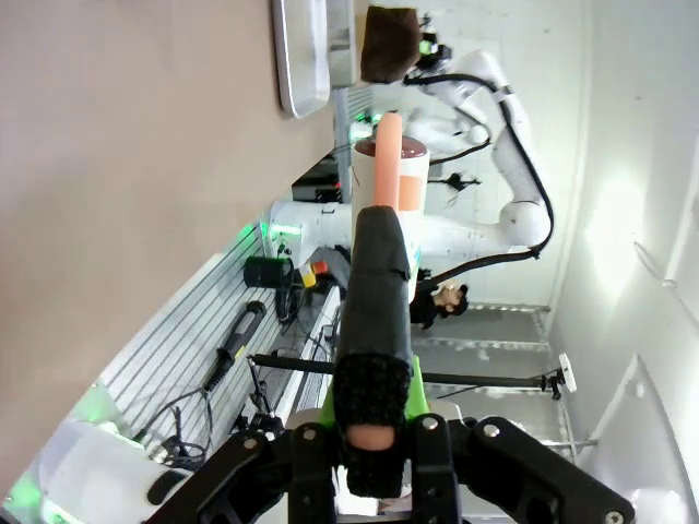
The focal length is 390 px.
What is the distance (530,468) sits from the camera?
0.08 metres

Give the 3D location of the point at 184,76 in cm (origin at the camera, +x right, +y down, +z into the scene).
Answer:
(-20.2, -24.1, 38.8)

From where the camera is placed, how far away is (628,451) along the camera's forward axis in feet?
8.12

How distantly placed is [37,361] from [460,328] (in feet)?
15.36

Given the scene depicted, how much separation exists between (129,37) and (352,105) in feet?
6.70

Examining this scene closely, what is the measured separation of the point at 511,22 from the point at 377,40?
370.2cm

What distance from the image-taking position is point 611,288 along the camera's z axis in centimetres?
307.2

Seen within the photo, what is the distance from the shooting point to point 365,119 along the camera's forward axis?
241.4 cm

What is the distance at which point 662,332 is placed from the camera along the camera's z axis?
2239mm

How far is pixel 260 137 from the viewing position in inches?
24.41

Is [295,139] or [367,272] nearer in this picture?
[367,272]

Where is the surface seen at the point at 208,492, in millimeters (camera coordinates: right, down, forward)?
(-36, 51, 82)

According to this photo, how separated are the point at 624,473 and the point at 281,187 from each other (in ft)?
11.23

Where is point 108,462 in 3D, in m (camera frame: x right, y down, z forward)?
(-0.288, 0.208, 0.360)

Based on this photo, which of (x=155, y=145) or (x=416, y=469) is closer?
(x=416, y=469)

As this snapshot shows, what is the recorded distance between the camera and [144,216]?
0.36m

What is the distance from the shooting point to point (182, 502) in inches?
3.05

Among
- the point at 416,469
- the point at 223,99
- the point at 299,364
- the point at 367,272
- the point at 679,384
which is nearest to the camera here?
the point at 416,469

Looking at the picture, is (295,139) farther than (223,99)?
Yes

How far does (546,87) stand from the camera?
11.167ft

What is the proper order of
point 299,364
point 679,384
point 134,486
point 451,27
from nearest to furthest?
point 134,486 < point 299,364 < point 679,384 < point 451,27

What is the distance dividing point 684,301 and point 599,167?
1.76 meters

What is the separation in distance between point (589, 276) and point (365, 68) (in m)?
3.75
